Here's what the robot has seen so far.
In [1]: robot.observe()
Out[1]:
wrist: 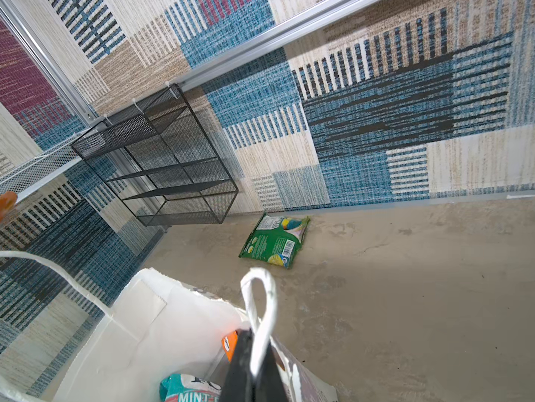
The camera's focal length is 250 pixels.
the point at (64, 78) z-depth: 68.7 cm
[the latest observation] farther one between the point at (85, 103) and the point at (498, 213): the point at (85, 103)
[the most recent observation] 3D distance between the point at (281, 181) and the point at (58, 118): 66.6 cm
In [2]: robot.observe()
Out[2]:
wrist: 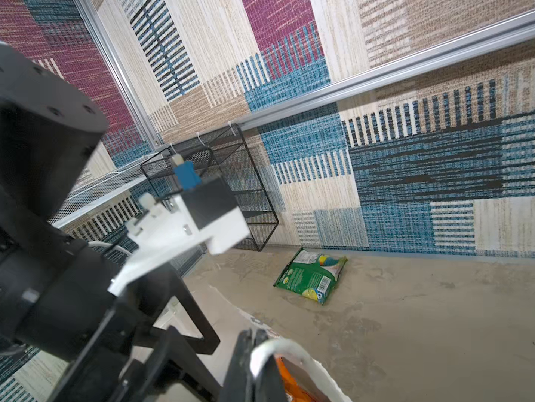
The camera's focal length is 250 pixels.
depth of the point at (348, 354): 45.1 cm
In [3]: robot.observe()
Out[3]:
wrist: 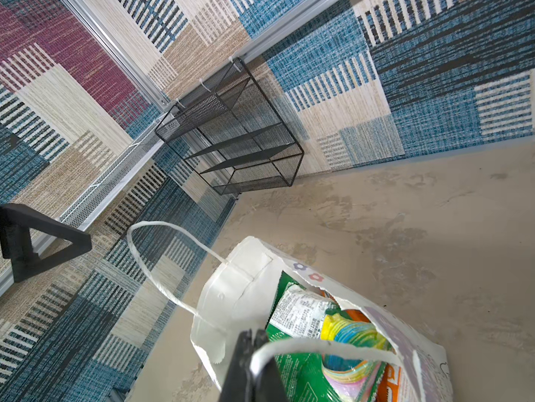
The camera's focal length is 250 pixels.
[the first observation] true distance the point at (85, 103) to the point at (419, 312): 94.7 cm
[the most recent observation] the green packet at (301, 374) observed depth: 23.7 cm
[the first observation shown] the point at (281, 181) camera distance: 68.4 cm
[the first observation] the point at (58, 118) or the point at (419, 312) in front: the point at (419, 312)
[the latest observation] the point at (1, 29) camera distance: 57.7 cm
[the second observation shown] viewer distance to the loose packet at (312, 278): 59.5 cm
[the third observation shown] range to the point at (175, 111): 81.3 cm
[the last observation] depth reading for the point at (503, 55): 44.8 cm
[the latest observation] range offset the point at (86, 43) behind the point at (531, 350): 39.6 cm
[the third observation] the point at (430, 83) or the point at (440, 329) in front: the point at (440, 329)
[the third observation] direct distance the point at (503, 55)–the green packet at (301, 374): 56.3 cm
